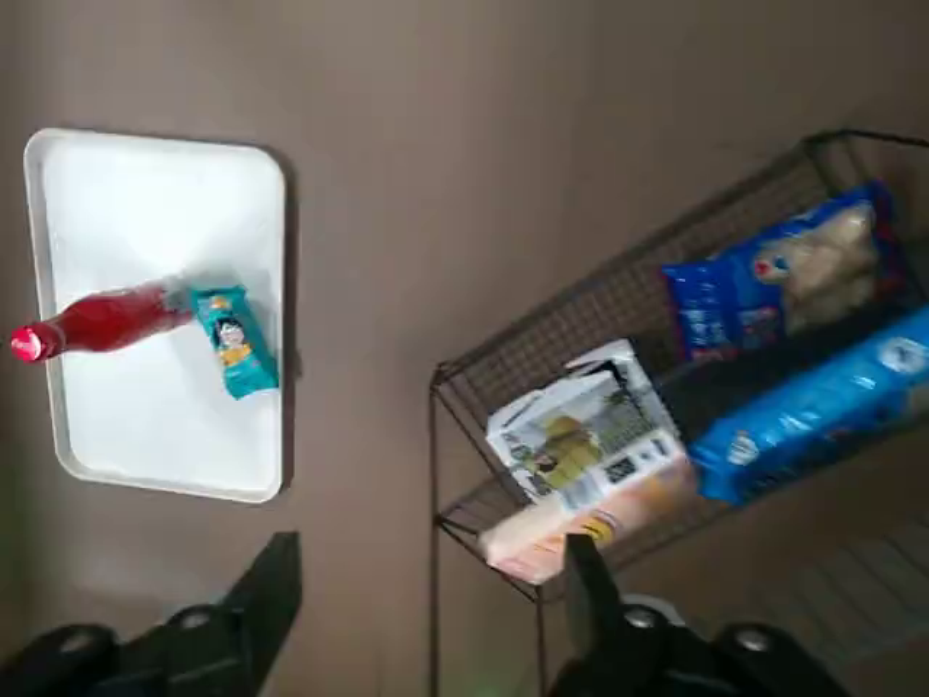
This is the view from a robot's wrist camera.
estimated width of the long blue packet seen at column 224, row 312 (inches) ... 2
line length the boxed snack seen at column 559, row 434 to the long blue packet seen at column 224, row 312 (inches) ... 14
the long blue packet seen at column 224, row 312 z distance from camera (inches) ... 22
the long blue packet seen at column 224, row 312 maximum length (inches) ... 4
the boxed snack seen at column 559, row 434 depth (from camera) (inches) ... 20
